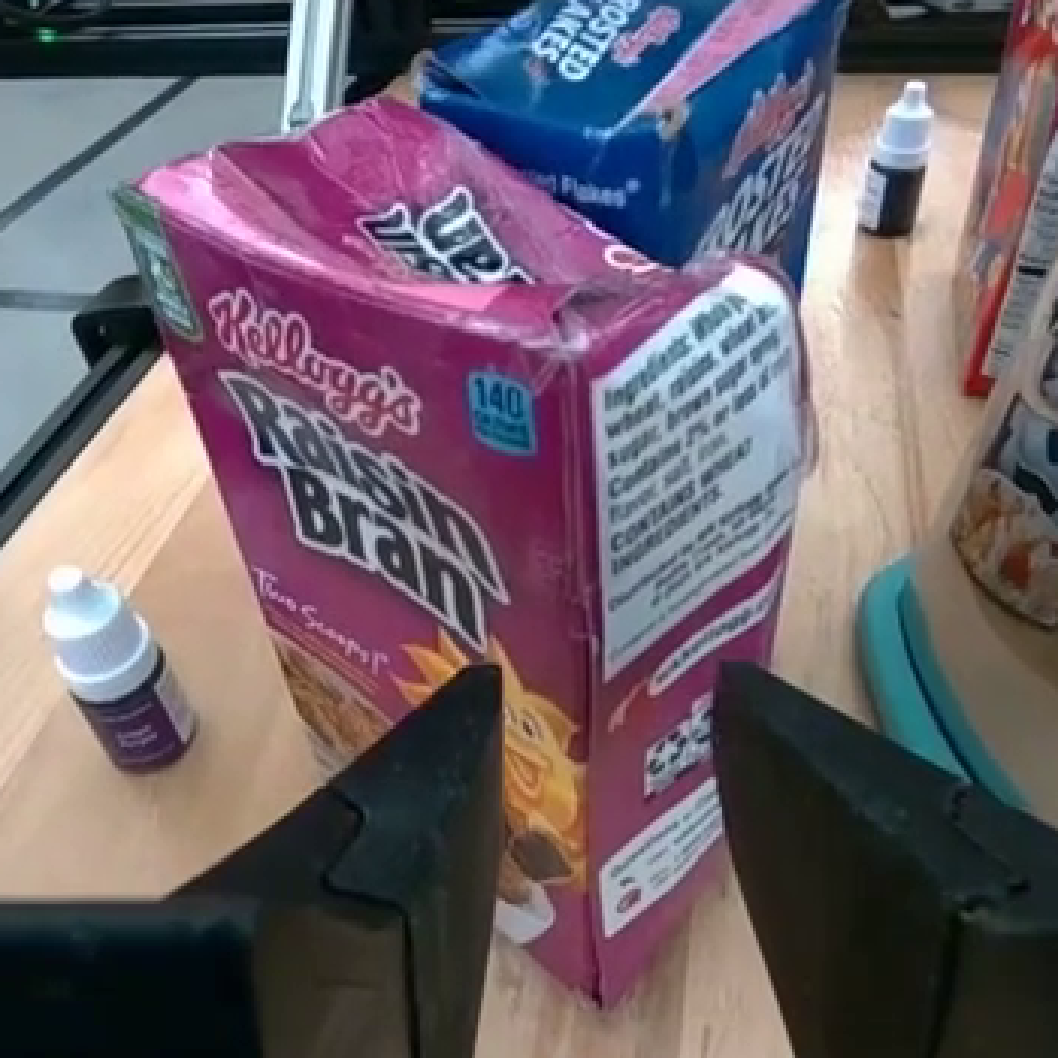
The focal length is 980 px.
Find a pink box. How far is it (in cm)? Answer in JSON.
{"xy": [506, 530], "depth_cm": 10.0}
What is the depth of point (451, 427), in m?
0.096
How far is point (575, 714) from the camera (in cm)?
11.4
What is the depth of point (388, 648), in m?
0.133
